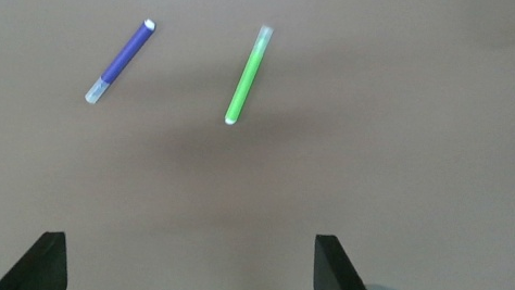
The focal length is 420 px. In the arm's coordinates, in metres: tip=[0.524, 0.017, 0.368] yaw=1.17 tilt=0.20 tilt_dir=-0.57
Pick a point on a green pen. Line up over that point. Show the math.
Green pen: at (248, 77)
Going straight down, the gripper lands at: (219, 48)
Error right in the image ~ 0.036 m
Error up in the image ~ -0.036 m
Image right, in the arm's axes = (cos(yaw), sin(yaw)) = (cos(1.17), sin(1.17)) = (0.390, 0.921)
Image up, in the arm's axes = (-sin(yaw), cos(yaw)) = (-0.921, 0.390)
Move = error right * image right + error up * image up = 0.036 * (0.390, 0.921) + (-0.036) * (-0.921, 0.390) = (0.047, 0.019) m
Goal = tip + move = (0.524, 0.017) + (0.047, 0.019) = (0.571, 0.036) m
Distance to move = sqrt(0.047**2 + 0.019**2) = 0.051 m
Already lined up (within 0.02 m)? 0.051 >= 0.02, so no
